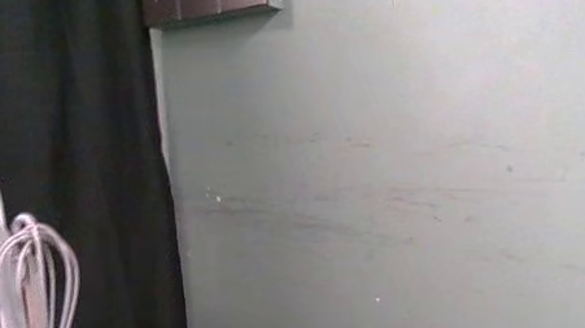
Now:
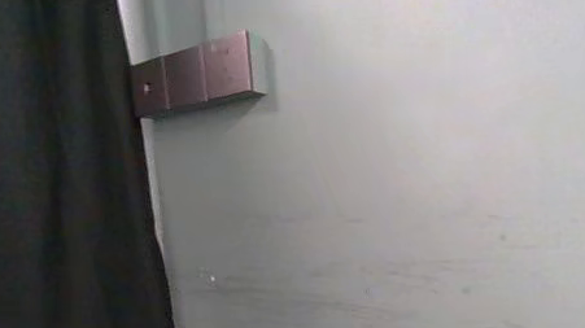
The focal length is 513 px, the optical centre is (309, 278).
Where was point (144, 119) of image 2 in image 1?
[153, 30]
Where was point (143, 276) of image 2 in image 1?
[149, 193]
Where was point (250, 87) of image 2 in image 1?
[266, 1]
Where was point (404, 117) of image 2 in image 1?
[421, 40]
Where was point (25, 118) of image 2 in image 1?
[32, 20]
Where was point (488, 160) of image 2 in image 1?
[502, 88]
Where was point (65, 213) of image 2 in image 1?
[72, 124]
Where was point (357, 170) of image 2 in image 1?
[370, 94]
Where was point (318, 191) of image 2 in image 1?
[329, 113]
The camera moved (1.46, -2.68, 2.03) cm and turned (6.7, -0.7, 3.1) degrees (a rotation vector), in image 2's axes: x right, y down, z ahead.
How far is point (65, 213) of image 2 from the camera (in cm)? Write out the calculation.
Same point in image 1: (72, 124)
Lens distortion: small
Without the rotation = (72, 124) rotated by (-6.7, 0.7, -3.1) degrees = (79, 200)
Disparity in x = 79 − 65 = 14 px
Pixels from centre = 79 − 309 = -230 px
Depth = (focal length × move right − pixels from centre × move ahead) ÷ disparity = (513 × 1.46 − (-230) × 2.03) ÷ 14 = (748.98 − (-466.9)) ÷ 14 = 1215.88 ÷ 14 = 86.8 cm
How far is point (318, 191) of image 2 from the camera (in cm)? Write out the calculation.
Same point in image 1: (329, 113)
Lens distortion: small
Without the rotation = (329, 113) rotated by (-6.7, 0.7, -3.1) degrees = (327, 176)
Disparity in y = 176 − 191 = -15 px
Pixels from centre = 176 − 278 = -102 px
Depth = (focal length × move down − pixels from centre × move ahead) ÷ disparity = (513 × (-2.68) − (-102) × 2.03) ÷ (-15) = (-1374.84 − (-207.06)) ÷ (-15) = -1167.78 ÷ (-15) = 77.9 cm
